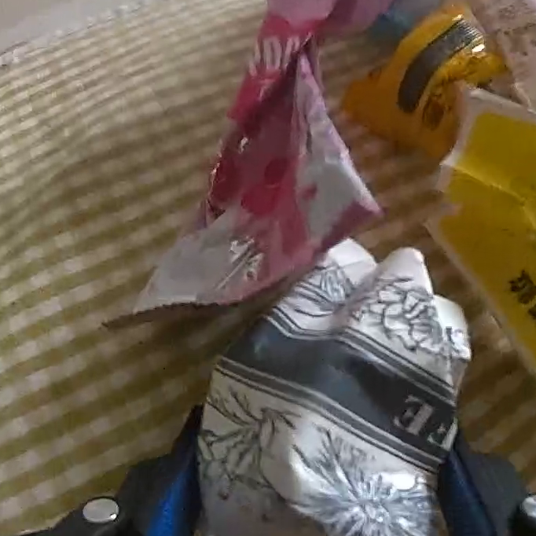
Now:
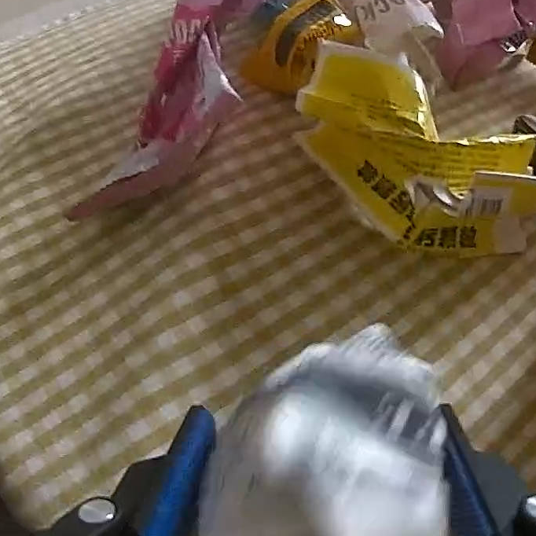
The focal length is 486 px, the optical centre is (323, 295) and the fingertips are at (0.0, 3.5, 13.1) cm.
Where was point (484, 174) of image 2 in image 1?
out of view
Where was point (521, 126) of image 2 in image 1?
out of view
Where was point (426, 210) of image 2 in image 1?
out of view
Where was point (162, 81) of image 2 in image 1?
[243, 121]
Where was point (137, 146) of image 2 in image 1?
[207, 212]
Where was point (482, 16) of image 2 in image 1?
out of view
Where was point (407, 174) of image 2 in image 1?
out of view
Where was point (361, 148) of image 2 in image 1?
[520, 255]
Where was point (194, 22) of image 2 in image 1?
[291, 41]
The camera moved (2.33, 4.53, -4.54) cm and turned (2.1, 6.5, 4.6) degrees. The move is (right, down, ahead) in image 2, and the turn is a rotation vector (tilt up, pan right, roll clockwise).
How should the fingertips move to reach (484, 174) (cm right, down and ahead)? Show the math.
In image 1: out of view, so can't triangulate
Depth ≈ 15.3 cm
Right of the camera ≈ 5.4 cm
Down from the camera ≈ -4.1 cm
Offset = (right, down, depth) − fingertips = (5.4, -4.1, 15.3) − (0.0, 3.5, 13.1) = (5.4, -7.6, 2.2) cm
Between the fingers? no
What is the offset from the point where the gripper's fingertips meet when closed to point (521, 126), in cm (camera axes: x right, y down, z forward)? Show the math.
In image 1: out of view, so can't triangulate
Depth ≈ 20.8 cm
Right of the camera ≈ 9.5 cm
Down from the camera ≈ -8.1 cm
Offset = (right, down, depth) − fingertips = (9.5, -8.1, 20.8) − (0.0, 3.5, 13.1) = (9.5, -11.6, 7.7) cm
Between the fingers? no
